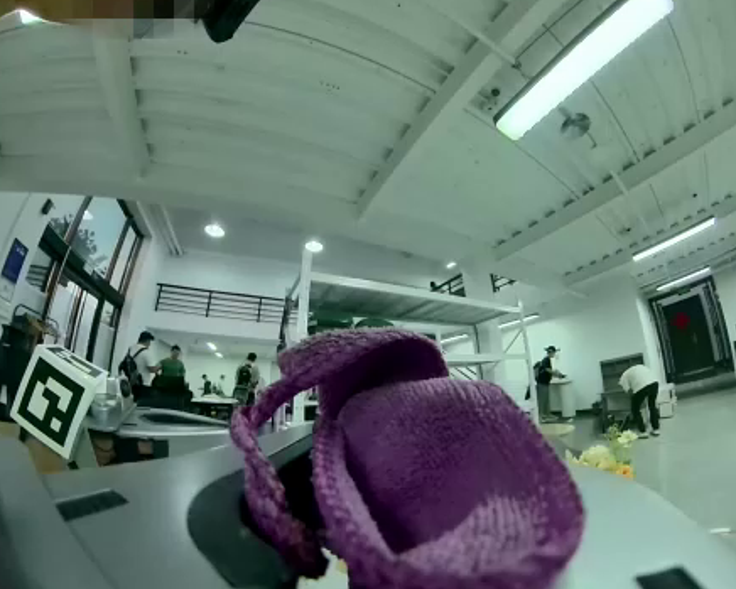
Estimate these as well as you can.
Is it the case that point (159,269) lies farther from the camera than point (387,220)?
yes
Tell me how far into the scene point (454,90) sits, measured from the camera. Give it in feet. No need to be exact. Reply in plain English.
Point (454,90) has a depth from the camera of 4 feet.
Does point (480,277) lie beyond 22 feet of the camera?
no
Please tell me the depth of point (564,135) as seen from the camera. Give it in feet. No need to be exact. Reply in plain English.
The z-distance from the camera to point (564,135) is 4 feet.
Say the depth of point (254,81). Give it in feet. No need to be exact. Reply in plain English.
The scene depth at point (254,81) is 4 feet.
